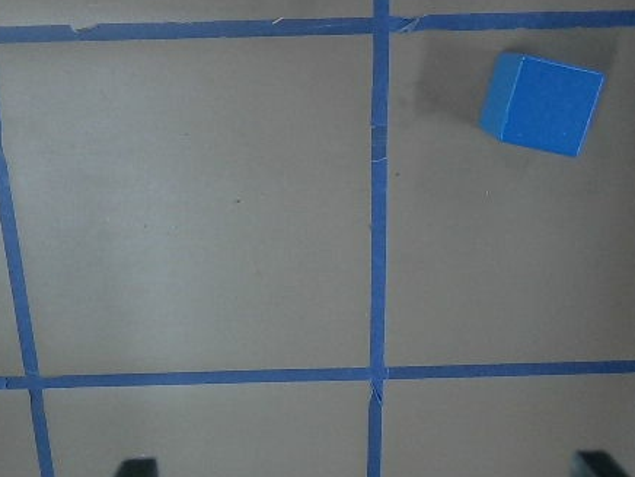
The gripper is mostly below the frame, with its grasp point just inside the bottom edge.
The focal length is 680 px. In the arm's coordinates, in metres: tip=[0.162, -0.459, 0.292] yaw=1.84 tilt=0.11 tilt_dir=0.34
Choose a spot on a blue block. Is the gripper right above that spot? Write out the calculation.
Blue block: pixel (538, 105)
Going straight down, the gripper lands at: (324, 213)
Error right in the picture ≈ 0.120 m
Error up in the picture ≈ 0.071 m
Picture right, in the arm's axes = (cos(yaw), sin(yaw)) = (cos(1.84), sin(1.84)) = (-0.266, 0.964)
Picture up, in the arm's axes = (-sin(yaw), cos(yaw)) = (-0.964, -0.266)
Move = error right · picture right + error up · picture up = 0.120 · (-0.266, 0.964) + 0.071 · (-0.964, -0.266) = (-0.100, 0.097) m
New position = tip + move = (0.162, -0.459) + (-0.100, 0.097) = (0.062, -0.362) m
Distance to move = √((-0.100)² + 0.097²) = 0.139 m
Lined up (within 0.02 m)? 0.139 ≥ 0.02, so no
